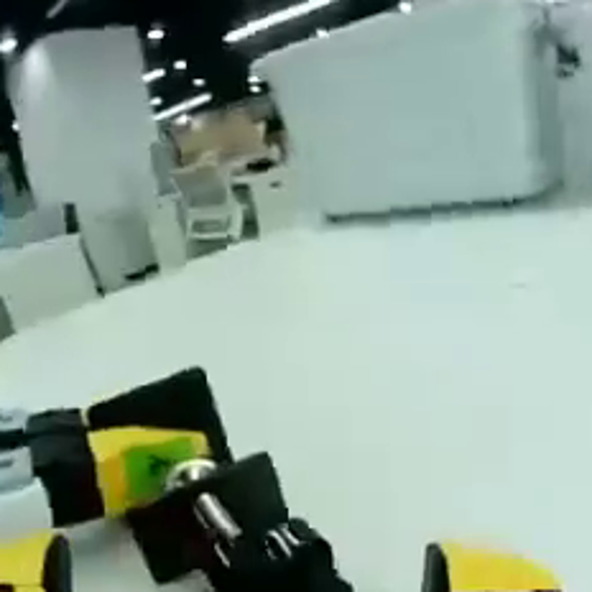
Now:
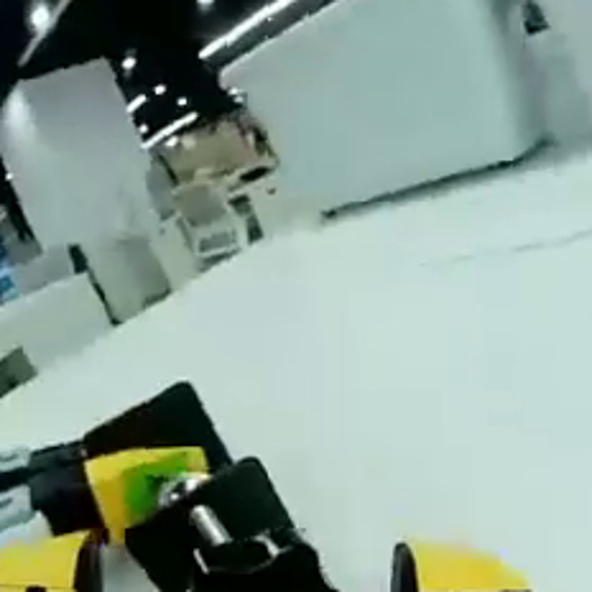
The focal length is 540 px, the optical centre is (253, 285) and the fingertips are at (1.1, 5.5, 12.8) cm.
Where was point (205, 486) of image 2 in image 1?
[213, 475]
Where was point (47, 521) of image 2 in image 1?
[45, 491]
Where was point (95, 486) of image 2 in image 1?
[97, 460]
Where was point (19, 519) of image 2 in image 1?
[17, 483]
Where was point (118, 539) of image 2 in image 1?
[117, 515]
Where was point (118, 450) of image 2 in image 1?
[120, 426]
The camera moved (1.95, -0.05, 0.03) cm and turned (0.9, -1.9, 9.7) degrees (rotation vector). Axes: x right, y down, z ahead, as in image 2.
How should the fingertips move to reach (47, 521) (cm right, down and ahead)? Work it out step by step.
Same point in image 1: (45, 491)
Lens distortion: too large to triangulate
Depth by eye: about 15.6 cm
Right of the camera: about -6.8 cm
Down from the camera: about 7.8 cm
Offset = (right, down, depth) - fingertips = (-6.8, 7.8, 15.6) - (1.1, 5.5, 12.8) = (-7.9, 2.3, 2.8) cm
Would closing now pinch that exact spot? no
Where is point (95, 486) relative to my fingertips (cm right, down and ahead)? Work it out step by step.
Same point in image 1: (97, 460)
Lens distortion: too large to triangulate
Depth by eye: about 16.7 cm
Right of the camera: about -5.3 cm
Down from the camera: about 6.7 cm
Offset = (right, down, depth) - fingertips = (-5.3, 6.7, 16.7) - (1.1, 5.5, 12.8) = (-6.4, 1.2, 3.9) cm
Would closing now pinch that exact spot? no
